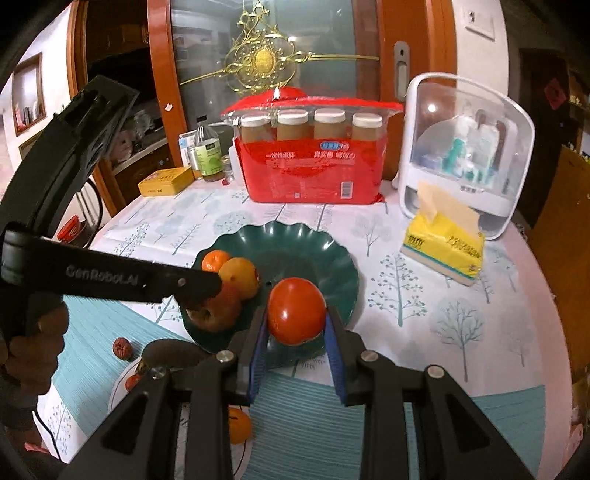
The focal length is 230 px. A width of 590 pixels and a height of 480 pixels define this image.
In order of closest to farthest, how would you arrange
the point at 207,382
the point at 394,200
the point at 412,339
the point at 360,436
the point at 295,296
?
the point at 207,382 < the point at 295,296 < the point at 360,436 < the point at 412,339 < the point at 394,200

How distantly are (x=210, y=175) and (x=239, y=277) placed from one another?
1.463 feet

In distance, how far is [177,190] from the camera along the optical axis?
0.568 meters

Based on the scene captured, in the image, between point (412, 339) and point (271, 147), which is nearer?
point (412, 339)

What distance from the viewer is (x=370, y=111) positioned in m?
0.320

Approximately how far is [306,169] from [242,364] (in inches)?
14.97

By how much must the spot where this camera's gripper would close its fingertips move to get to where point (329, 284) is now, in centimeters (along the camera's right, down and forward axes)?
(4.4, 0.3, 16.5)

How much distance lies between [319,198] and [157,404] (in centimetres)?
43.8

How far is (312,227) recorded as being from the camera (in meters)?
0.403

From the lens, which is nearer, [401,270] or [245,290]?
[245,290]

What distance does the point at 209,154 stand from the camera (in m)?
0.542

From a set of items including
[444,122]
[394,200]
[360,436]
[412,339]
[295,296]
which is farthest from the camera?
[394,200]

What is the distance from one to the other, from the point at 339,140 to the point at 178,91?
0.575 m

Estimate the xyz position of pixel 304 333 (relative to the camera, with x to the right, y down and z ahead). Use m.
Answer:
(0.004, 0.039, 0.106)

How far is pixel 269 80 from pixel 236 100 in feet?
0.395

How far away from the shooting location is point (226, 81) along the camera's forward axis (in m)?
0.486

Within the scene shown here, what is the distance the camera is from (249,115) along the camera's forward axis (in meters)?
0.347

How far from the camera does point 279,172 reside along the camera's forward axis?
0.409 meters

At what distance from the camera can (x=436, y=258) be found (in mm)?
293

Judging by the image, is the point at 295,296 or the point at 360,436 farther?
the point at 360,436

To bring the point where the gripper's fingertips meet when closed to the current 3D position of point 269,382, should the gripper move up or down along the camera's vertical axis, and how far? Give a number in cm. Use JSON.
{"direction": "down", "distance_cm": 10.0}

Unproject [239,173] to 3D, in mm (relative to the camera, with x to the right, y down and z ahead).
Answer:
(-143, -207, 537)

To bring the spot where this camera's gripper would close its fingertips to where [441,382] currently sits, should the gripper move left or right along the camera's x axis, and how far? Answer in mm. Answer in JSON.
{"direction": "right", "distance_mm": 50}

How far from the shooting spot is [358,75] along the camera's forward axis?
417mm

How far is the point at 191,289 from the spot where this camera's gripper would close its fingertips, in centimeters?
6.9

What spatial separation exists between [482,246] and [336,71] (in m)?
0.512

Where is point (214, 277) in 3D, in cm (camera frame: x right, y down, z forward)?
(-5.9, 1.7, 15.4)
